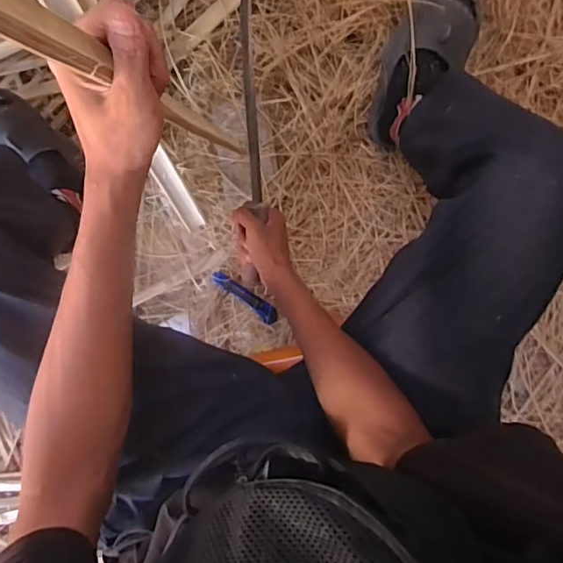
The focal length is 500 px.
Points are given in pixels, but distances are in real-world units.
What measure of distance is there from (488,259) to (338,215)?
48.9 centimetres

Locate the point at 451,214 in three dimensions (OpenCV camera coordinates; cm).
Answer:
(16.1, -6.5, 47.1)

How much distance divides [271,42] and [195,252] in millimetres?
406

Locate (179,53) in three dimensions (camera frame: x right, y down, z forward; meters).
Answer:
(-0.180, -0.402, 0.851)

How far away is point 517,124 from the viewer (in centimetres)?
49.5

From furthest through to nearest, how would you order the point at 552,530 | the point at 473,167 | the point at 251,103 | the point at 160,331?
the point at 251,103
the point at 160,331
the point at 473,167
the point at 552,530

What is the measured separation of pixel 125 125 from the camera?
1.037 ft

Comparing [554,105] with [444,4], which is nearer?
[444,4]

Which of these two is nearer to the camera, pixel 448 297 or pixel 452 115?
pixel 448 297

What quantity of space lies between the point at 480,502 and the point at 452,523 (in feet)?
0.09

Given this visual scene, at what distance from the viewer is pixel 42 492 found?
15.51 inches

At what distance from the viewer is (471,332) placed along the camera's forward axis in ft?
1.53

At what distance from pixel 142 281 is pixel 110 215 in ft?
2.02

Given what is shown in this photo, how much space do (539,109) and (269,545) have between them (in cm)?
88.7

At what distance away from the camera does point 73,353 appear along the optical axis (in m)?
0.38

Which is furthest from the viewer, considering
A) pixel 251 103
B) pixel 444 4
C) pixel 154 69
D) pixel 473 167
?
pixel 444 4

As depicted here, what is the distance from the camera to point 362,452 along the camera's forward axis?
1.658 feet

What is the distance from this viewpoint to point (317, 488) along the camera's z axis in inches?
11.90

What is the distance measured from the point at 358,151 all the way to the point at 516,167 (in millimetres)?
528

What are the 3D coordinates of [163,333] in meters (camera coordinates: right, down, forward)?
(-0.132, 0.057, 0.571)

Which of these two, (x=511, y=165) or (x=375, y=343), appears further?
(x=375, y=343)

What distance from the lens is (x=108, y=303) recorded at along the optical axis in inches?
15.16

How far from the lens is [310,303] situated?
0.64 m
